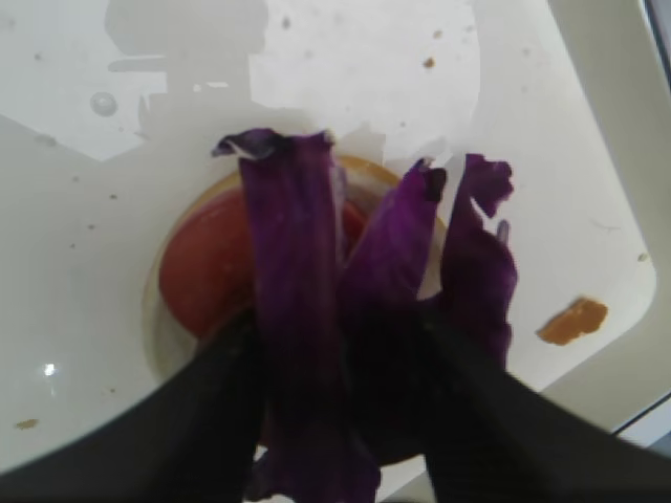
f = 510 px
[request] Relative to the gripper, how far over to the left or right is the cabbage at <356, 347>?
[reply] right 0.4 cm
